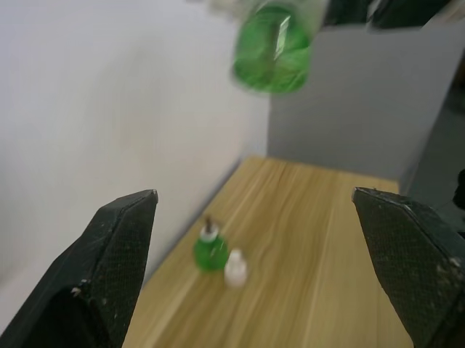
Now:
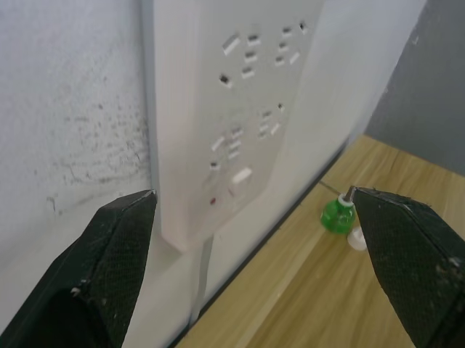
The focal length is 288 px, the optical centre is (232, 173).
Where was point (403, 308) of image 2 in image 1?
on the gripper
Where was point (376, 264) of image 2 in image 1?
on the gripper
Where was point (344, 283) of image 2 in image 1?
[219, 332]
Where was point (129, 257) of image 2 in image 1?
on the gripper
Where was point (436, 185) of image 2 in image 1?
[322, 190]
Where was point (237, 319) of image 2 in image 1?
out of view
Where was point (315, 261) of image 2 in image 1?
[186, 313]
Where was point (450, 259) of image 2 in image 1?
on the gripper
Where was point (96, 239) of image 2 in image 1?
on the gripper
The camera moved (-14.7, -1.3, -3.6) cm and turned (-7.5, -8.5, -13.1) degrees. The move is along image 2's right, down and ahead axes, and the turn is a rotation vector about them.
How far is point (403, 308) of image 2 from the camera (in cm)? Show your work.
Match in image 1: it moves with the camera, so can't triangulate
Estimated depth ~ 7.3 cm
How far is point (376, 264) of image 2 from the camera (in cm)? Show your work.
Match in image 1: it moves with the camera, so can't triangulate
Estimated depth ~ 8.7 cm
